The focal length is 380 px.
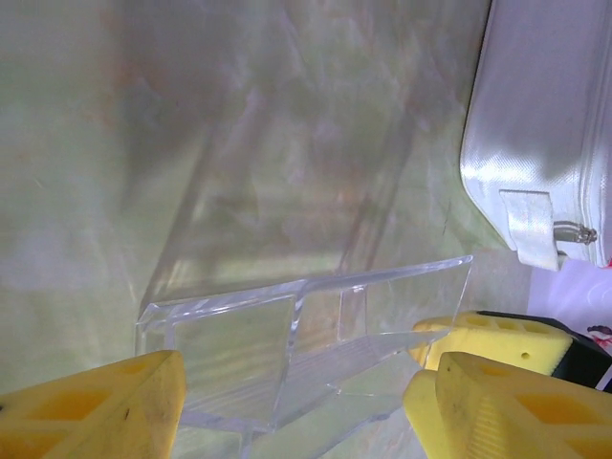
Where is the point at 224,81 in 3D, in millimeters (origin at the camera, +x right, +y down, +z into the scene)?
(-28, -50, 128)

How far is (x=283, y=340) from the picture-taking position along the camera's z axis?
165 mm

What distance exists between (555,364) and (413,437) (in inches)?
6.69

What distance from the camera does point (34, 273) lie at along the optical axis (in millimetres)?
92

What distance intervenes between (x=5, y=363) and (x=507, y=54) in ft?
1.131

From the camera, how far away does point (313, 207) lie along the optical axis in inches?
6.67

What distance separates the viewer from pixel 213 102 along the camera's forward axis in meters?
0.126

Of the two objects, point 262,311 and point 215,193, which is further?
point 262,311

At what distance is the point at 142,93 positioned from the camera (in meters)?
0.108

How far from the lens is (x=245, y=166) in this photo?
0.138 meters

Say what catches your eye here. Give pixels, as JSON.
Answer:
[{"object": "clear box", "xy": [306, 335]}]

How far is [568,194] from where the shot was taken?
10.24 inches

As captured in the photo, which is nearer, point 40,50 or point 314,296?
point 40,50

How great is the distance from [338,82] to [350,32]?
0.026 meters

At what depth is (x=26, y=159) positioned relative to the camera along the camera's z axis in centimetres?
8.9

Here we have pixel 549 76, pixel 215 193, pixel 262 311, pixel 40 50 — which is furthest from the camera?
pixel 549 76

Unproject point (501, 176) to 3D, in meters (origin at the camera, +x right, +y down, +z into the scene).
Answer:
(0.147, -0.040, 0.281)

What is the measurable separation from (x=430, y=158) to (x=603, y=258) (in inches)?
9.59
